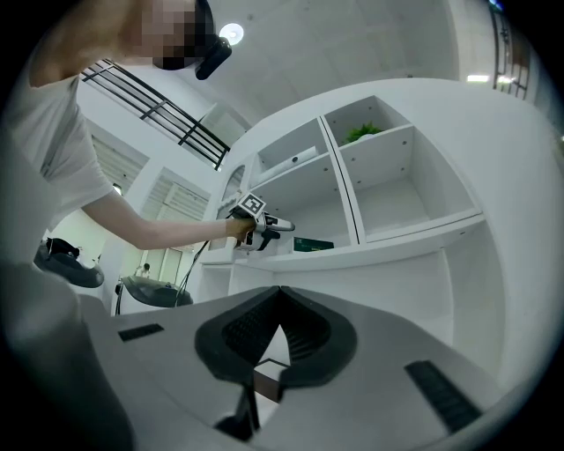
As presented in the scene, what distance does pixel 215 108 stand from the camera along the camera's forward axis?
8.150ft

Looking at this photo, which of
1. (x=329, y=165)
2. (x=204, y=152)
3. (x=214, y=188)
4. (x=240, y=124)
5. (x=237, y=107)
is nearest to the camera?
(x=329, y=165)

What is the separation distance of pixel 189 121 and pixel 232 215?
2.878 meters

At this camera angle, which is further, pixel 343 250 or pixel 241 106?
pixel 241 106

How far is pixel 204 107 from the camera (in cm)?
218.8

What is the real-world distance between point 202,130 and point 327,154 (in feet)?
9.454

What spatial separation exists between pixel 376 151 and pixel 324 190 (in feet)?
0.834

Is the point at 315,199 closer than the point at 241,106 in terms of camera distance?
Yes

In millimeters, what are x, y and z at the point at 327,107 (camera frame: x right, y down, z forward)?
(408, -1046, 951)

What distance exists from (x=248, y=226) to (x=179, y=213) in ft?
9.702

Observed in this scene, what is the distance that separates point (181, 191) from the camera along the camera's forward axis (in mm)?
1862

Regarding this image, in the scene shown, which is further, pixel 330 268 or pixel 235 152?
pixel 235 152

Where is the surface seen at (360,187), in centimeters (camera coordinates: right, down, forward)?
(33.2, -15.2, 50.7)

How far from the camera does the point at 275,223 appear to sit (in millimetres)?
387

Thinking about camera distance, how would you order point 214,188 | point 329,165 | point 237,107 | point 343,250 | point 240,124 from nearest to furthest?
point 343,250
point 329,165
point 214,188
point 237,107
point 240,124

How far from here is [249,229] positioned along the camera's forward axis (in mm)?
369

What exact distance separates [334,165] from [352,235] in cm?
22.1

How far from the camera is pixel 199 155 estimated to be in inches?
82.47

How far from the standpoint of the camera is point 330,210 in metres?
0.575

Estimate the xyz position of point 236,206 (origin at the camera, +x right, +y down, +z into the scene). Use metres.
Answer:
(-0.127, -0.046, 0.358)

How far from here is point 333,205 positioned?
0.575 meters

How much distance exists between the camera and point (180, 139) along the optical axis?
5.816ft

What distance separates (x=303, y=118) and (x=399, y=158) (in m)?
1.150
